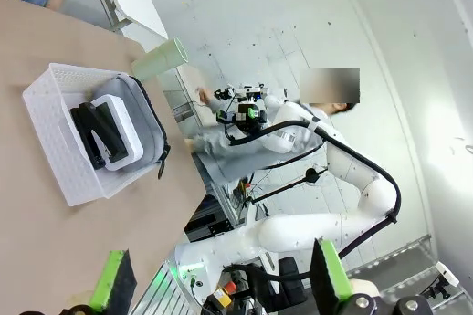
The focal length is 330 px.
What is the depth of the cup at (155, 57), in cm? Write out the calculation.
Physical span: about 7.4 cm
Edges: (152, 50), (163, 72)
Span in the image = sqrt((163 - 152)^2 + (72 - 50)^2) = 25 px
Distance from the camera = focal length * physical span / span in the image = 330 * 7.4 / 25 = 97.7 cm
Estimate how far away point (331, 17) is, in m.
3.094
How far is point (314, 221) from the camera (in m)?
0.932
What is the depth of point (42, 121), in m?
0.457
